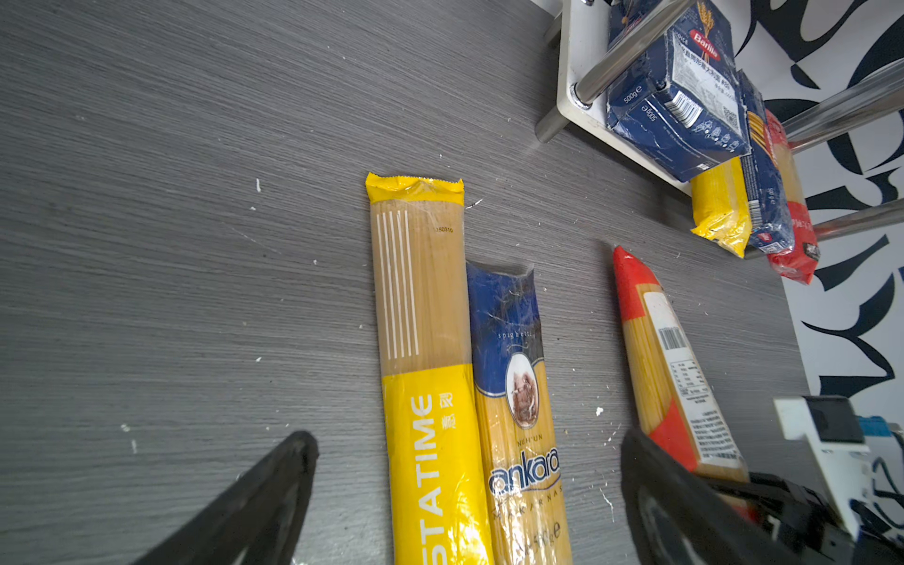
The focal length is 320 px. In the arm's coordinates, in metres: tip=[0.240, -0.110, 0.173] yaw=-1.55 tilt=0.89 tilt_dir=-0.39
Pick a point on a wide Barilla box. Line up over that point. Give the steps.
Wide Barilla box: at (676, 110)
Where the gripper would land: (363, 411)
Offset right in the image ≈ 0.250 m
Offset up in the image ≈ 0.250 m
Image right, in the arm's axes = (cos(yaw), sin(yaw)) = (cos(-1.55), sin(-1.55)) = (0.021, -1.000)
Image up, in the arm's axes = (-sin(yaw), cos(yaw)) = (1.000, 0.021)
Move = offset right × image right + offset up × image up = 0.250 × (0.021, -1.000) + 0.250 × (1.000, 0.021) = (0.255, -0.245) m
Goal = tip + move = (0.240, -0.110) + (0.255, -0.245) = (0.495, -0.355) m
Length of the move = √(0.255² + (-0.245)²) = 0.354 m
Lined up already (within 0.02 m)? 0.354 ≥ 0.02, so no
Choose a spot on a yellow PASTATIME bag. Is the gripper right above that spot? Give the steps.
Yellow PASTATIME bag: at (440, 522)
Where the gripper would land: (363, 411)
Offset right in the image ≈ 0.047 m
Offset up in the image ≈ -0.061 m
Image right, in the arm's axes = (cos(yaw), sin(yaw)) = (cos(-1.55), sin(-1.55)) = (0.021, -1.000)
Image up, in the arm's axes = (-sin(yaw), cos(yaw)) = (1.000, 0.021)
Move = offset right × image right + offset up × image up = 0.047 × (0.021, -1.000) + (-0.061) × (1.000, 0.021) = (-0.060, -0.048) m
Goal = tip + move = (0.240, -0.110) + (-0.060, -0.048) = (0.180, -0.158) m
Length of the move = √((-0.060)² + (-0.048)²) = 0.077 m
Lined up (within 0.02 m)? 0.077 ≥ 0.02, so no
